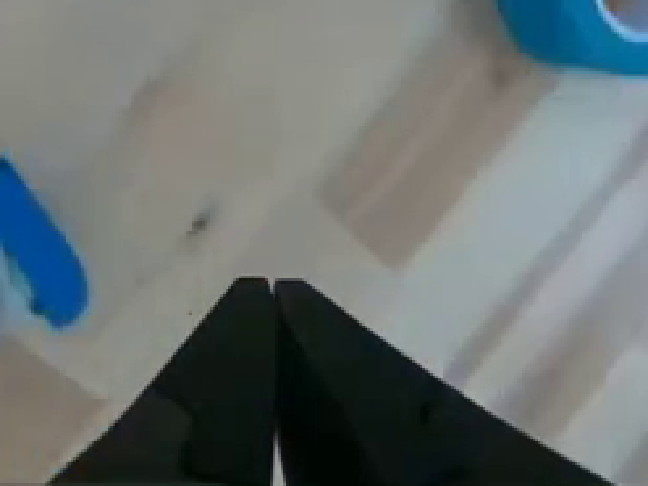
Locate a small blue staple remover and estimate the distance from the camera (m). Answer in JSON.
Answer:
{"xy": [9, 253], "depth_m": 0.178}

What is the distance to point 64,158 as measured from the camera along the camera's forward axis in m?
0.191

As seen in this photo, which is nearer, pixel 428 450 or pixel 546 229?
pixel 428 450

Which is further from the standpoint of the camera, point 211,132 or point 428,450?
point 211,132

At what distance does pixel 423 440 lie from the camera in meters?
0.068

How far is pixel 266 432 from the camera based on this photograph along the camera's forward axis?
6.9cm

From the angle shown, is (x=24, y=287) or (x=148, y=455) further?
(x=24, y=287)

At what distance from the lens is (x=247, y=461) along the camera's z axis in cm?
6.3

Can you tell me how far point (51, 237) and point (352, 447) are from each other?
4.86 inches

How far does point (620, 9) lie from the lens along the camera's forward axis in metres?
0.231

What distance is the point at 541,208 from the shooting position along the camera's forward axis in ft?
0.858

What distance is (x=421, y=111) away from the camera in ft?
0.763

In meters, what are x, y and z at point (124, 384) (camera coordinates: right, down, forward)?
(-0.051, 0.036, 0.215)

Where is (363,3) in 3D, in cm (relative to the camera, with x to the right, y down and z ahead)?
(1.0, -6.1, 21.5)

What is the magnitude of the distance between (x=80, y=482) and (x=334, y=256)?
0.175m

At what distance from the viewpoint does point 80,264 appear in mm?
184

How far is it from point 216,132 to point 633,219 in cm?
14.2

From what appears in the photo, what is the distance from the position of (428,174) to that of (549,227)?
47mm
